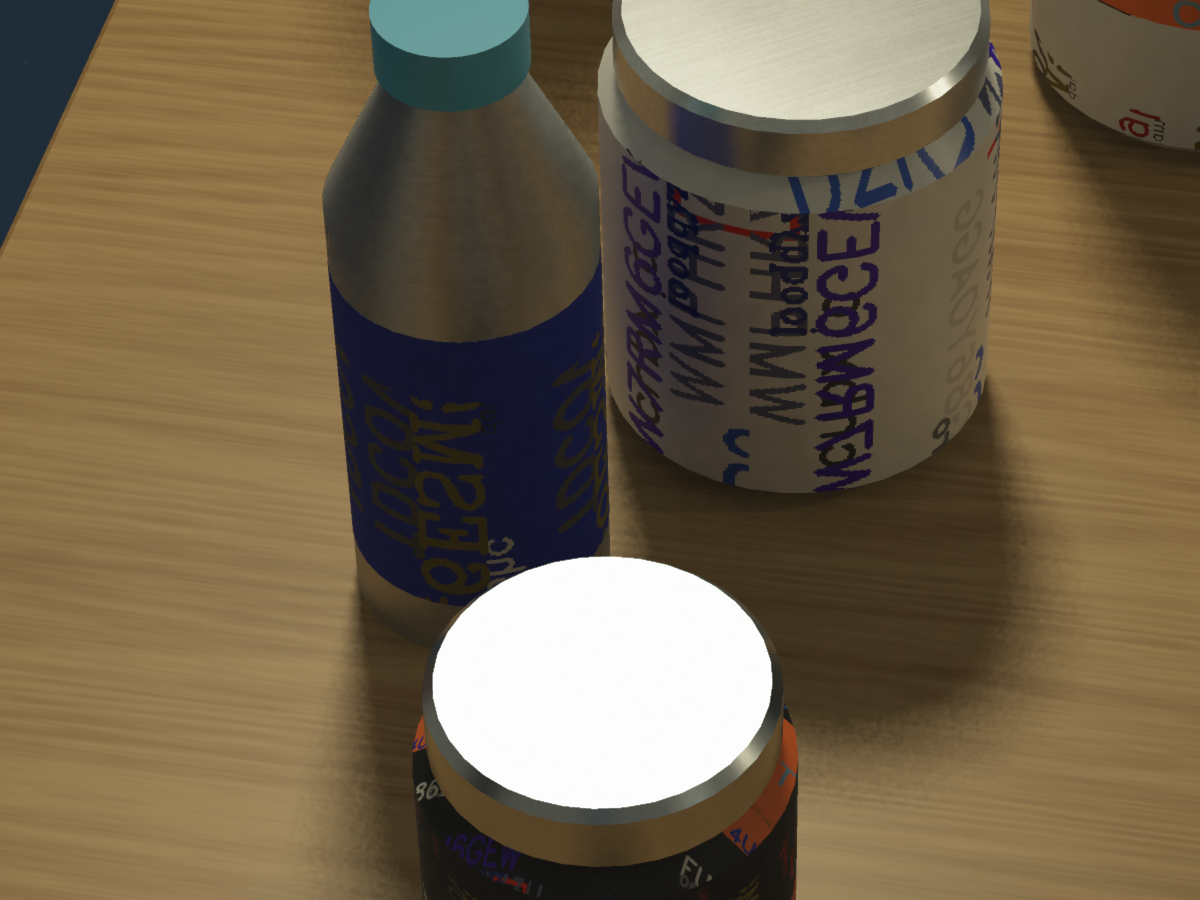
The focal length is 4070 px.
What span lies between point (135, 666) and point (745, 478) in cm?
13.6

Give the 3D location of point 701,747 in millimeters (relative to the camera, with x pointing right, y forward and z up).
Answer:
(17, 698, -51)

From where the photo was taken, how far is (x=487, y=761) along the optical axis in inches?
27.44

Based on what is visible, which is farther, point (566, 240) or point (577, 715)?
point (566, 240)

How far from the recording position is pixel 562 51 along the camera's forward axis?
991 mm

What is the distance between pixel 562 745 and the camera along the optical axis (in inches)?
27.52

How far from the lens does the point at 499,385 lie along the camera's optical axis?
796 millimetres

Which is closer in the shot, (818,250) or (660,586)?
(660,586)

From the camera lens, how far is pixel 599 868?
2.295 feet

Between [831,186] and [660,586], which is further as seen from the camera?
[831,186]

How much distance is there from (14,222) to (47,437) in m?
0.07

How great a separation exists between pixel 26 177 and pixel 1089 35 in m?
1.38

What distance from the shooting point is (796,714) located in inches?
32.88

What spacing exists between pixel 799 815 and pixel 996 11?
26.3cm

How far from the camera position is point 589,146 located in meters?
0.96

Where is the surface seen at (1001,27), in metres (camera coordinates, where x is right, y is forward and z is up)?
(0.098, 0.994, 0.103)

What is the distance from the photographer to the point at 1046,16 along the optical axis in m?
0.96
